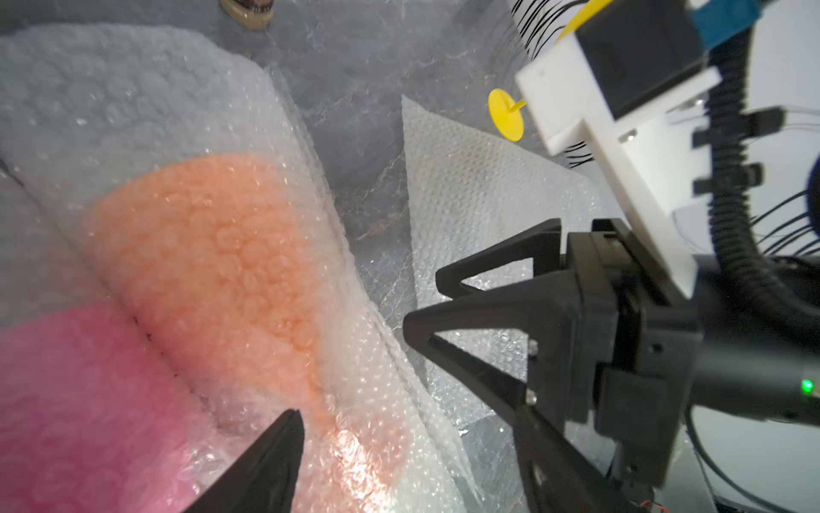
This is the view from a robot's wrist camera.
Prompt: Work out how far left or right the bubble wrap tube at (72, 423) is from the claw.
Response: Left: 10.5 cm

